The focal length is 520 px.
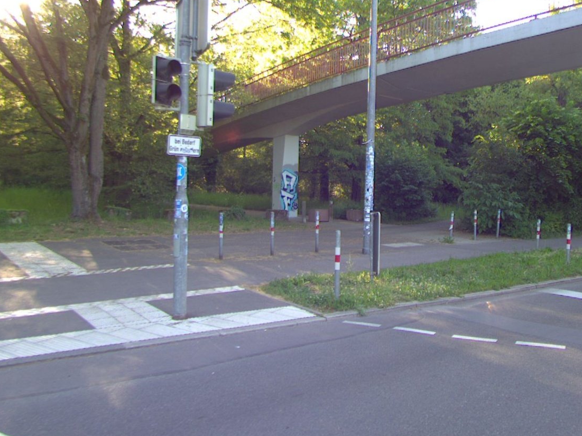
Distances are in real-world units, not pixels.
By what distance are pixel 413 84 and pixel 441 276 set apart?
10343 mm

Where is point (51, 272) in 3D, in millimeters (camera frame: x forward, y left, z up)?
(9163, 3997, -863)

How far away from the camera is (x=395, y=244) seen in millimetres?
14189

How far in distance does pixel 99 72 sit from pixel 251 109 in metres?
8.05

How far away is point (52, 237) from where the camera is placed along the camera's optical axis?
13.7 m

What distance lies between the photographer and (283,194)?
80.2ft

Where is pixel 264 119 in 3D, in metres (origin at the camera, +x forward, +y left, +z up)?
(24.25, 1.20, 4.39)

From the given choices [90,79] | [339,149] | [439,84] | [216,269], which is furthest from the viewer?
[339,149]

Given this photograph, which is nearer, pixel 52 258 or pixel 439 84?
pixel 52 258

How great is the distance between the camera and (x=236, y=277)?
8.99 metres

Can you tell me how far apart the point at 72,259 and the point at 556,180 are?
15840mm

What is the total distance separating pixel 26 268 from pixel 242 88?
15.0 meters

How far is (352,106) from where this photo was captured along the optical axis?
69.3 feet

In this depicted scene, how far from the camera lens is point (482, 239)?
53.0 ft

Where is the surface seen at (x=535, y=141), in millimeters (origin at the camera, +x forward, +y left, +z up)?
(18309, -8858, 2669)

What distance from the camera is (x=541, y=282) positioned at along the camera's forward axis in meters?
9.10

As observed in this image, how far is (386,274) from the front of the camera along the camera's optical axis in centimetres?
898

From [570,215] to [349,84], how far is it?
967 centimetres

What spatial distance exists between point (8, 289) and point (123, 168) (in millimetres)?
12649

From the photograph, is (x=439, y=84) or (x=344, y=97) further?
(x=344, y=97)

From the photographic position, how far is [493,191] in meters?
18.0

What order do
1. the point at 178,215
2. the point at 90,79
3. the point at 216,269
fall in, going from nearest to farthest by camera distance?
the point at 216,269 → the point at 90,79 → the point at 178,215

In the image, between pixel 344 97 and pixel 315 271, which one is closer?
pixel 315 271
